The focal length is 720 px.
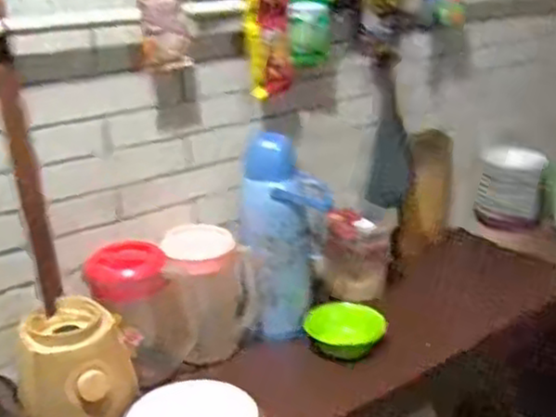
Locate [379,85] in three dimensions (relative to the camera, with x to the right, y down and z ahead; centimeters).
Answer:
(21.0, -24.9, 148.2)

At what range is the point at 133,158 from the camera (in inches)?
48.18

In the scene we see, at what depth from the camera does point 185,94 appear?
1.220 metres

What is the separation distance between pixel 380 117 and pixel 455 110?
0.490 m

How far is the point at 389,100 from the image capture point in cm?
150.7

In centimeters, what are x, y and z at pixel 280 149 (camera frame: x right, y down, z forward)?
(0.7, -10.1, 128.1)

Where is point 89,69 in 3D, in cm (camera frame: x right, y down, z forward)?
(-28.3, -21.0, 115.4)

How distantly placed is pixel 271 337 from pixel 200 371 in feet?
0.466

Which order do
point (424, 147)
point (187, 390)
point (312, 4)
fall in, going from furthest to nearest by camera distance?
point (424, 147), point (312, 4), point (187, 390)

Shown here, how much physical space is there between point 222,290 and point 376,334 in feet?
1.013

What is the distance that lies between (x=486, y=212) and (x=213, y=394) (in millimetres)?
966

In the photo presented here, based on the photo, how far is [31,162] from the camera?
1139 mm

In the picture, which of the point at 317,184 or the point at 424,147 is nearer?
the point at 317,184

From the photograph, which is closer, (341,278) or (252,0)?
(252,0)

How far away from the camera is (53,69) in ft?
3.668

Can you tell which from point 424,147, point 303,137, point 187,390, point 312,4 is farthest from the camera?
point 424,147

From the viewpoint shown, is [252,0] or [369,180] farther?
[369,180]

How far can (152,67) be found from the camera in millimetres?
1167

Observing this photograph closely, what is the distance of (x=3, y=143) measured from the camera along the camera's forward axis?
1112mm

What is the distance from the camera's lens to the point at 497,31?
6.088 ft

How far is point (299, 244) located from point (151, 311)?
0.937 feet

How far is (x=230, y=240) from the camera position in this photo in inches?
49.72

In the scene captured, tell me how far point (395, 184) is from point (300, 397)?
51.0 cm
